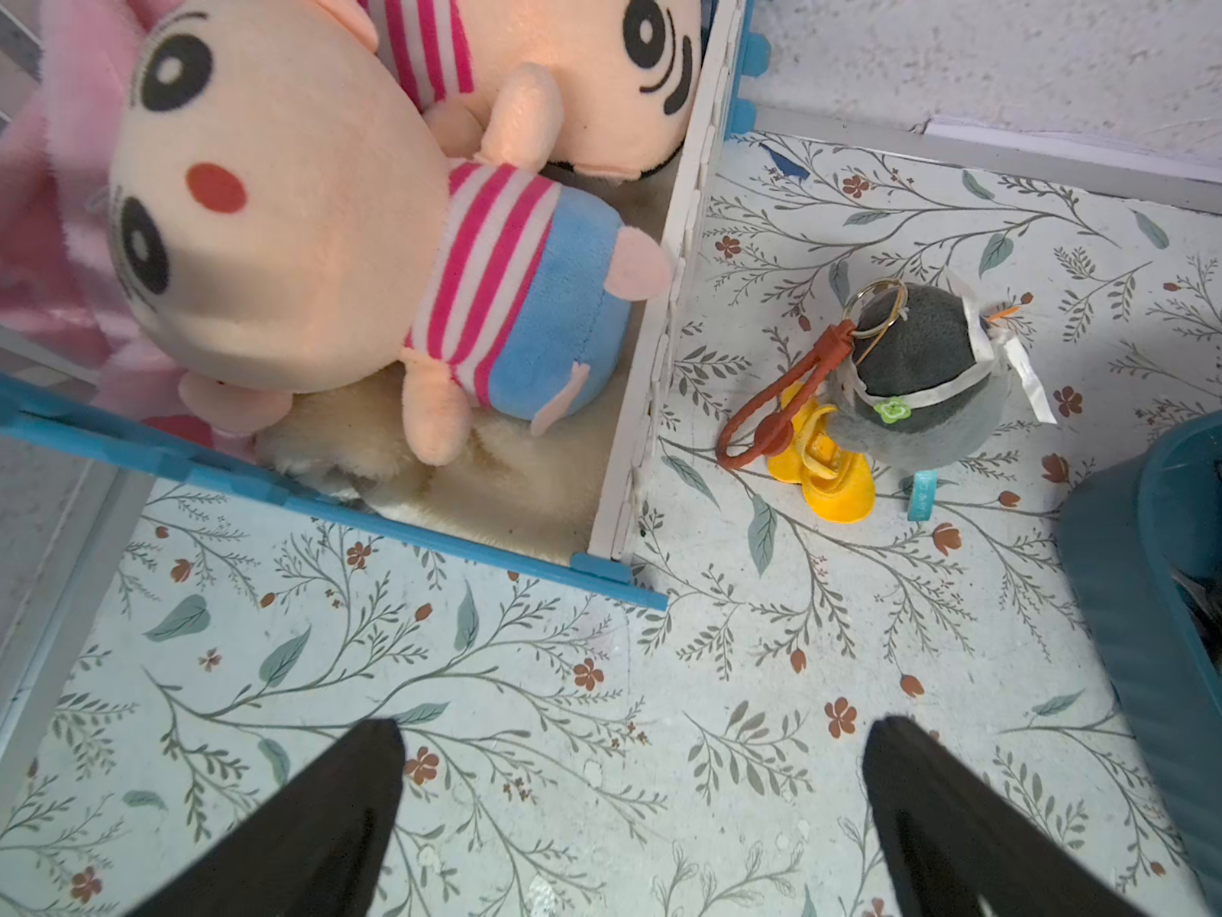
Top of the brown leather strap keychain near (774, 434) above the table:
5.8 centimeters
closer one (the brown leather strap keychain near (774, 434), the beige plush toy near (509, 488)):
The beige plush toy
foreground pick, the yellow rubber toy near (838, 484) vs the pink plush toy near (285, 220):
The pink plush toy
